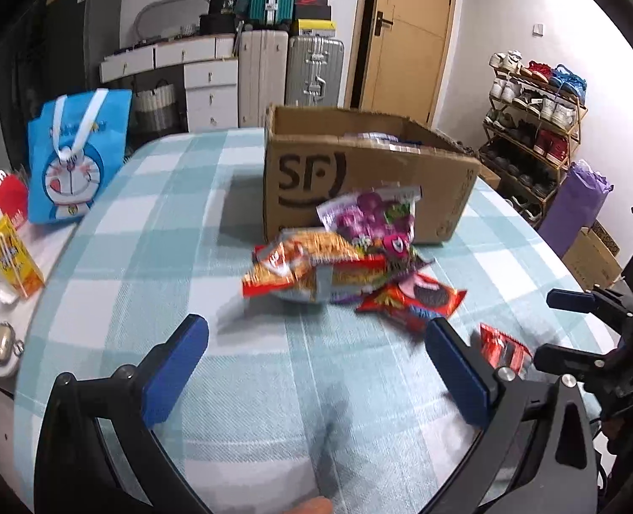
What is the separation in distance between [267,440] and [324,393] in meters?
0.068

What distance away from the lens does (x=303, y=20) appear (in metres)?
1.686

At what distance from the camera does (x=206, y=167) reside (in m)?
0.479

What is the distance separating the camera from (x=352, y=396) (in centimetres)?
21.2

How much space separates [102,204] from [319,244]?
44.2 centimetres

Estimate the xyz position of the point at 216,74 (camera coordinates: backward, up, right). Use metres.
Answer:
(-1.752, 1.601, -0.886)

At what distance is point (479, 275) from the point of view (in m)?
0.342

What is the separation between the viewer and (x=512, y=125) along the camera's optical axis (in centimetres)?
163.0

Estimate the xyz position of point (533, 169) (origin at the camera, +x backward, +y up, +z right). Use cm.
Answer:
(-154.5, 71.2, 186.8)

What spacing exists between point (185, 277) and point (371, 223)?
224 millimetres

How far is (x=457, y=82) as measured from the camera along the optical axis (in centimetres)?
253.6

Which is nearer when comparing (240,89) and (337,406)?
(337,406)

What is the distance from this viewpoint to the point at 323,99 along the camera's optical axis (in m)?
2.184

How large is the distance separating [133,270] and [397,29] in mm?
3564

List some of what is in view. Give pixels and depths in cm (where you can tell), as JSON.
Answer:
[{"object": "cardboard SF box", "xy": [366, 176], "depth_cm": 26.8}, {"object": "blue Doraemon bag", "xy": [72, 155]}, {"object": "red cookie pack", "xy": [412, 300], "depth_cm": 25.0}, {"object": "shoe rack", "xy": [535, 100]}, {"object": "orange snack bag", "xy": [298, 260], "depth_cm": 21.4}, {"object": "purple bag", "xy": [374, 218], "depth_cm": 27.2}]

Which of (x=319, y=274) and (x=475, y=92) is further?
(x=475, y=92)

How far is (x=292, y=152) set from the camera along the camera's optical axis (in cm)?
24.0
